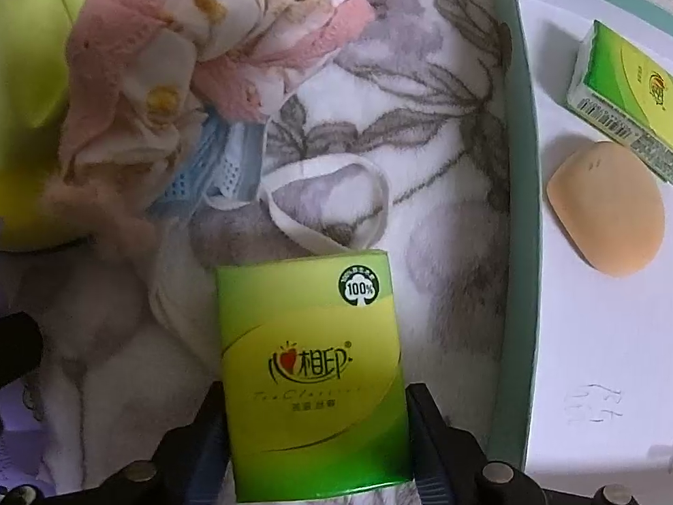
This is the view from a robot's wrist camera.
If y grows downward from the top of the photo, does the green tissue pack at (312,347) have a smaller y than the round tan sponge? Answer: no
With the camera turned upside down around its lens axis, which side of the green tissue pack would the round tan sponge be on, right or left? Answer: left
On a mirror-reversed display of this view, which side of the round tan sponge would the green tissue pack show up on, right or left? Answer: right
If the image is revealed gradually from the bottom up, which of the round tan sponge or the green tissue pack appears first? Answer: the green tissue pack
